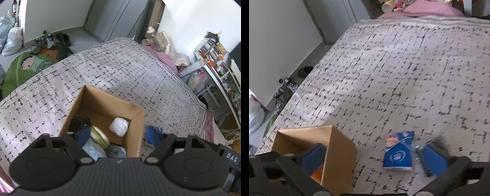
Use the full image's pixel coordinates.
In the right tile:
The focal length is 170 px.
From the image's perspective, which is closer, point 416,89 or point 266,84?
point 416,89

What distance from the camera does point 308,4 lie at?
1.415m

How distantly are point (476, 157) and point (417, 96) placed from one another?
6.97 inches

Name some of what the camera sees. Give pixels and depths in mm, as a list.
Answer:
- box (338,155): 266 mm
- blue tissue pack (399,151): 276 mm
- bedspread (439,71): 391 mm

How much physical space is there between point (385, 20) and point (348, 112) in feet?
1.412

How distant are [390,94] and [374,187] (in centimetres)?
20.9

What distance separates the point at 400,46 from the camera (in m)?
0.515

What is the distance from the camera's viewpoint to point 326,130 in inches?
11.28

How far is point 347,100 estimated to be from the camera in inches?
17.05

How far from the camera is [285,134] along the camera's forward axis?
32.9 cm

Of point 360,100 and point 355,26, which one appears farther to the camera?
point 355,26

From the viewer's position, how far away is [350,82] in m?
0.481

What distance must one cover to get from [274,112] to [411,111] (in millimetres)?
1302

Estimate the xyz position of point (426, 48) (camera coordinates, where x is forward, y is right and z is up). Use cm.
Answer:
(47.0, 16.1, 14.2)

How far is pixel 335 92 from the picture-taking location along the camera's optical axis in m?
0.484

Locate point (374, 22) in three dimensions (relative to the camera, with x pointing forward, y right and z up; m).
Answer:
(0.674, 0.021, 0.311)

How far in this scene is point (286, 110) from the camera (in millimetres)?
492

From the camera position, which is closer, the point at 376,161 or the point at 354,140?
the point at 376,161
